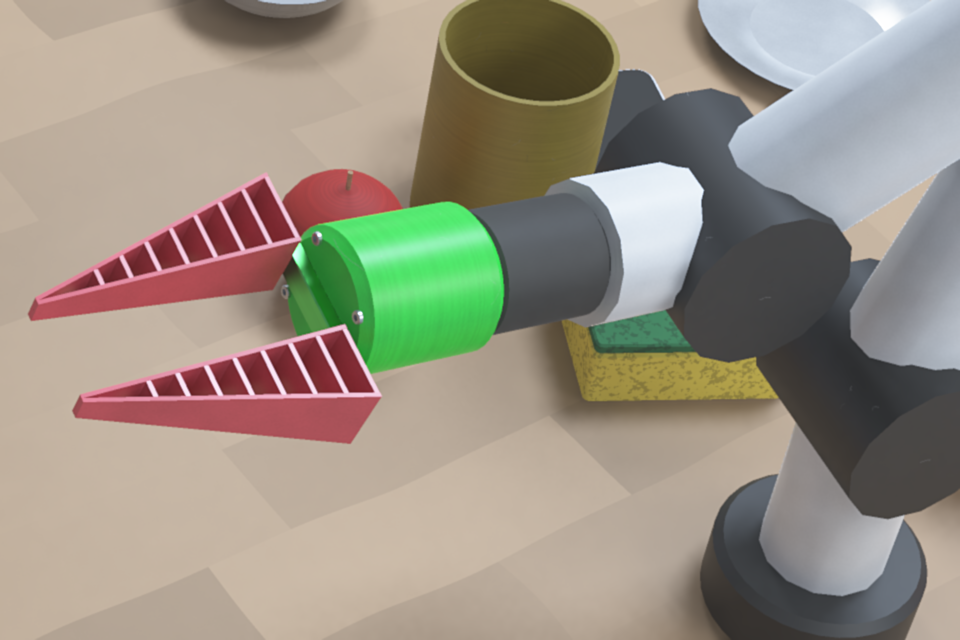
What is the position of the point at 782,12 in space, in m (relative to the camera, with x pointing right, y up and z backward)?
(0.171, 0.174, -1.512)

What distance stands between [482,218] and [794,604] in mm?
271

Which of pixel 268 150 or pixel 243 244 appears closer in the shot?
pixel 243 244

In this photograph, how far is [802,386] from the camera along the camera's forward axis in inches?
42.89

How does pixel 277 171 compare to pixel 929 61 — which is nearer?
pixel 929 61

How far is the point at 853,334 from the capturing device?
1077mm

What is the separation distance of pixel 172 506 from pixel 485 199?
8.97 inches

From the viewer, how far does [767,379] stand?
111.9 cm

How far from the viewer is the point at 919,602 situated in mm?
1161

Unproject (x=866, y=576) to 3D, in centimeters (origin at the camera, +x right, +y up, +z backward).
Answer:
(16.6, -11.0, -114.9)

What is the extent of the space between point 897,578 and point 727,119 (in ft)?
0.800

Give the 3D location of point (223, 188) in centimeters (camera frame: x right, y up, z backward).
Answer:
(-12.8, 6.6, -133.6)

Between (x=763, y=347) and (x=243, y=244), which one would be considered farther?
(x=763, y=347)

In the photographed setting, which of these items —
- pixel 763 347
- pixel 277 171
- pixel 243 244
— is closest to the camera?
pixel 243 244

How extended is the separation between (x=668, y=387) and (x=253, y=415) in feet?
1.303

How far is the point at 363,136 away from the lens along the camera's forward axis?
4.534 feet

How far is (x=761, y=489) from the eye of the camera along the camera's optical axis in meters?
1.190

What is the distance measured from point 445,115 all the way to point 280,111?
13.8cm

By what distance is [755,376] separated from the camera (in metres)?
1.270

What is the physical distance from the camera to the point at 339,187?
125.7 cm

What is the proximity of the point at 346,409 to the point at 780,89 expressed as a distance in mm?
611

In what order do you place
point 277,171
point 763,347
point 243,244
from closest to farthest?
point 243,244, point 763,347, point 277,171

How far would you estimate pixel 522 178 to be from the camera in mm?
1281
